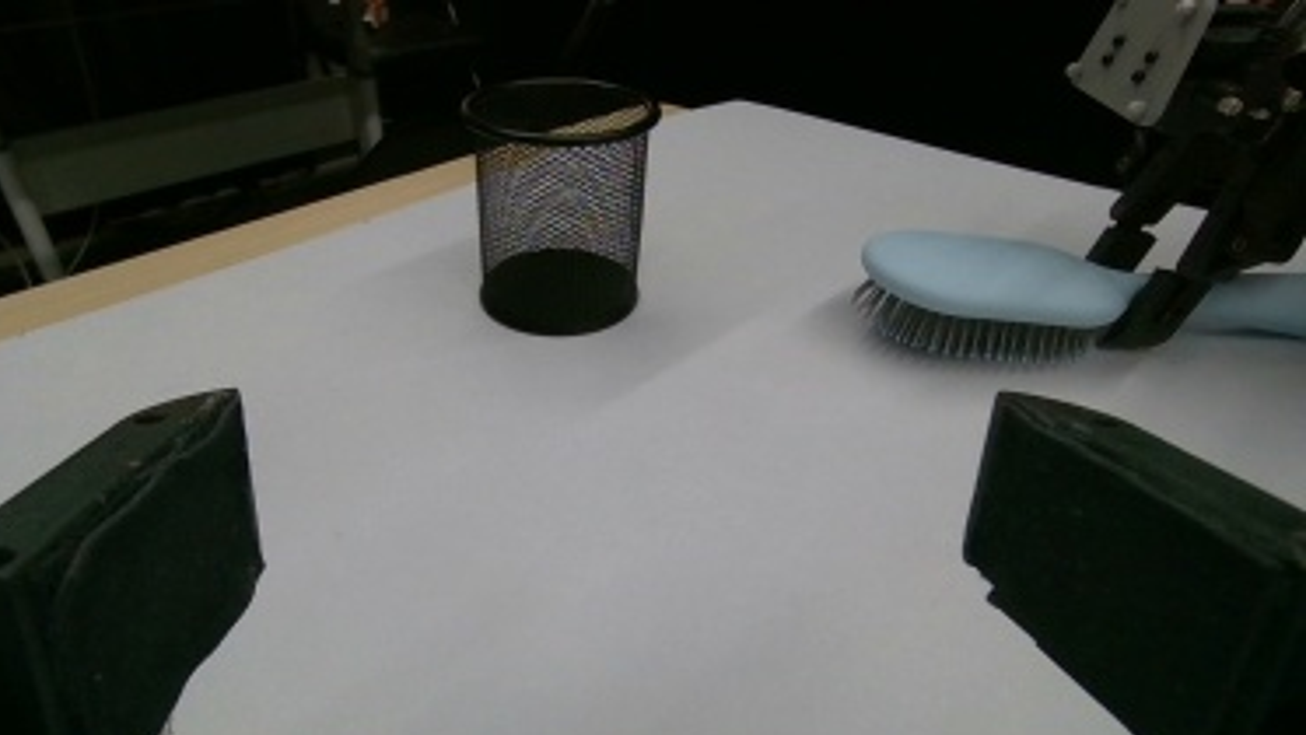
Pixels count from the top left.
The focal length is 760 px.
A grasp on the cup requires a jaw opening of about 7.6 cm.
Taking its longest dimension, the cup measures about 12.8 cm.
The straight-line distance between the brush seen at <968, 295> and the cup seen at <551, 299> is 19.0 cm.
